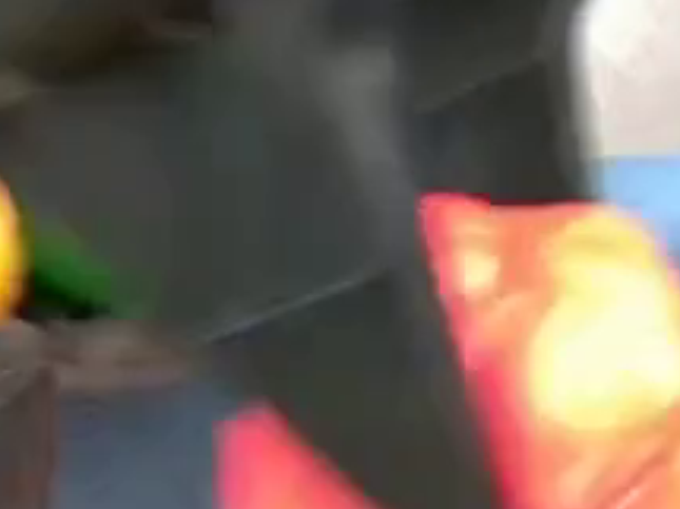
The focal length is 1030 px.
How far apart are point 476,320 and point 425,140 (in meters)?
0.057

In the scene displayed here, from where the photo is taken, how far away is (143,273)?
11.0 centimetres

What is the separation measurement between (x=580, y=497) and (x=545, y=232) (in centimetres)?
3.8

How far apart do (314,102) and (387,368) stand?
0.029 meters

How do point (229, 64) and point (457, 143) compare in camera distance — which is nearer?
point (229, 64)

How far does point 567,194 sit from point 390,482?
69 millimetres

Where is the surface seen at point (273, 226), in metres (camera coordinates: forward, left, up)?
(0.105, 0.007, 0.003)

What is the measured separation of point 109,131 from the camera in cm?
10.6

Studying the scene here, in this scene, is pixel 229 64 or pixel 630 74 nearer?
pixel 229 64

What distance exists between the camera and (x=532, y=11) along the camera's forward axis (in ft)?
0.536

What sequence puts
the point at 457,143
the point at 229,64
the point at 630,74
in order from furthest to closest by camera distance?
1. the point at 630,74
2. the point at 457,143
3. the point at 229,64

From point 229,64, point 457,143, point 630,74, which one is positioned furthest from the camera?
point 630,74

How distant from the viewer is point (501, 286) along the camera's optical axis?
0.126 m

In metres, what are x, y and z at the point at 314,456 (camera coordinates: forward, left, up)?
(0.114, 0.003, -0.022)

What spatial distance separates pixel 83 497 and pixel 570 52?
0.184 metres

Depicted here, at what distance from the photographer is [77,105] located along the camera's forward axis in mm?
106

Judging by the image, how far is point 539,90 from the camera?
16.5 cm

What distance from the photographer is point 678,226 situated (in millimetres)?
650

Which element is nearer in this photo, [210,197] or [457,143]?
[210,197]

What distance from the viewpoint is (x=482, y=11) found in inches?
6.59

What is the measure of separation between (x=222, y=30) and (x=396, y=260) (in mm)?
28

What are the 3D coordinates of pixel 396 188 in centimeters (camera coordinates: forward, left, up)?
(10.1, -0.6, 0.7)

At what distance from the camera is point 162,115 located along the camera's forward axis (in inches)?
4.15
